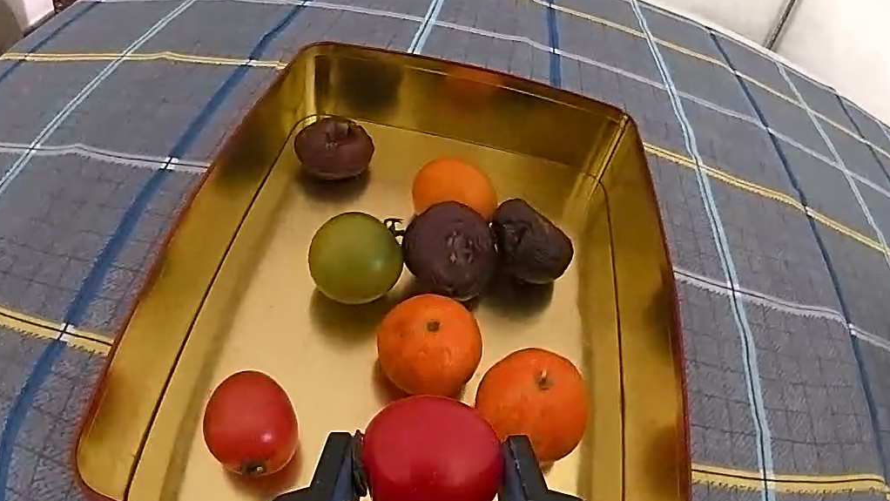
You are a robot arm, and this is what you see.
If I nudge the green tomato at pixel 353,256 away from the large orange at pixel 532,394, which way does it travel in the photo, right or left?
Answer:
left
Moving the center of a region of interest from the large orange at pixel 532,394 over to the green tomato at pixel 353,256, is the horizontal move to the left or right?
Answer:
left
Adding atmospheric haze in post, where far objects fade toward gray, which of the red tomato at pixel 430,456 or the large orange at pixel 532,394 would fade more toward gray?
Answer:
the large orange
